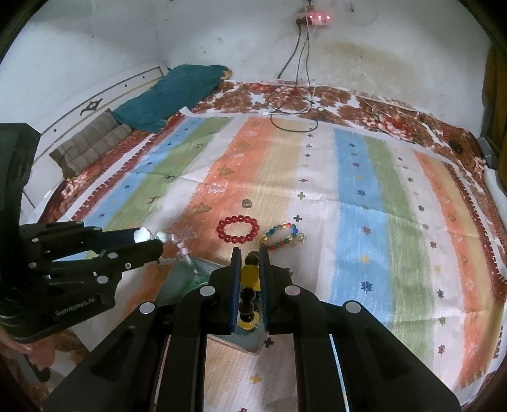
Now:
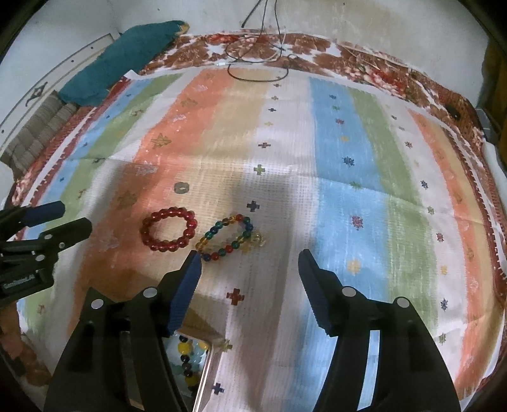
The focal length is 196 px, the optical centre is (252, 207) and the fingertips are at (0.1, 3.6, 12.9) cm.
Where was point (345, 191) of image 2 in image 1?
[358, 211]
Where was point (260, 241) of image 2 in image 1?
[303, 239]
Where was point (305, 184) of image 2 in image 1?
[332, 205]
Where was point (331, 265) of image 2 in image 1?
[349, 257]
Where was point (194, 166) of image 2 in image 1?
[254, 191]
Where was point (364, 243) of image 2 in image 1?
[371, 245]
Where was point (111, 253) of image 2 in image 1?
[190, 242]
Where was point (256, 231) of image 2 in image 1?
[300, 233]
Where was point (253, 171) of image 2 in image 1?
[297, 197]
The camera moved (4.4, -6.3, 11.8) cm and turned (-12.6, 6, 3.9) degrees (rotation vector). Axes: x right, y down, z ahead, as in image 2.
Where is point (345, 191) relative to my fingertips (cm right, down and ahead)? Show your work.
Same point in image 1: (358, 211)
Lens distortion: significant, but it mostly cancels in the depth
Corrected for the turn = (358, 211) rotated by (12.6, -6, -3.9) degrees = (333, 162)
Disparity in y = 162 − 191 = -29 px
Pixels from centre = 162 − 207 = -45 px
Depth = (focal length × move down − pixels from centre × move ahead) / disparity = (196 × (-6.3) − (-45) × 11.8) / (-29) = (-1234.8 − (-531)) / (-29) = -703.8 / (-29) = 24.3 cm
Right of the camera ≈ 12.6 cm
Down from the camera ≈ -2.1 cm
From the fingertips = (right, down, depth) − fingertips = (12.6, -2.1, 24.3) − (0.1, 3.6, 12.9) = (12.5, -5.7, 11.4) cm
Would closing now pinch that exact spot? no
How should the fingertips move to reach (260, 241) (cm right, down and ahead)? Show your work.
Same point in image 1: (303, 239)
Lens distortion: small
Corrected for the turn = (303, 239) rotated by (12.6, -6, -3.9) degrees = (282, 193)
Disparity in y = 193 − 241 = -48 px
Pixels from centre = 193 − 207 = -14 px
Depth = (focal length × move down − pixels from centre × move ahead) / disparity = (196 × (-6.3) − (-14) × 11.8) / (-48) = (-1234.8 − (-165.2)) / (-48) = -1069.6 / (-48) = 22.3 cm
Right of the camera = (x − centre x) × depth / focal length = (260 − 252) × 22.3 / 196 = 0.9 cm
Down from the camera = (y − centre y) × depth / focal length = (241 − 207) × 22.3 / 196 = 3.9 cm
From the fingertips = (right, down, depth) − fingertips = (0.9, 3.9, 22.3) − (0.1, 3.6, 12.9) = (0.8, 0.3, 9.4) cm
Would closing now pinch that exact spot? no
